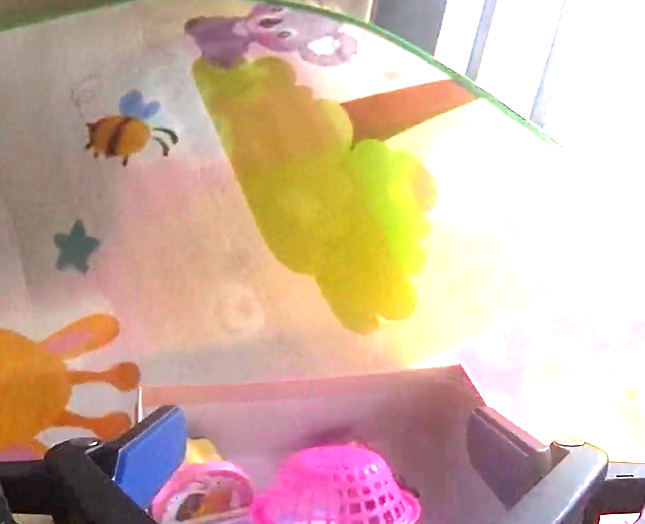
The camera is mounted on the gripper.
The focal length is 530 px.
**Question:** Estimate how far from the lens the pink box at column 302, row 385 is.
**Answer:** around 28.7 cm

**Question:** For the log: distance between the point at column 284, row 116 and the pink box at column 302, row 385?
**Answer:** around 24.3 cm

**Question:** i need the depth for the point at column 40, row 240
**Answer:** around 41.8 cm

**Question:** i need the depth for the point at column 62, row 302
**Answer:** around 40.3 cm

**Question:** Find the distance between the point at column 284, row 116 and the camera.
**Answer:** around 43.5 cm

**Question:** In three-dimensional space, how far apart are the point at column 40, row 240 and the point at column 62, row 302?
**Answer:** around 6.3 cm

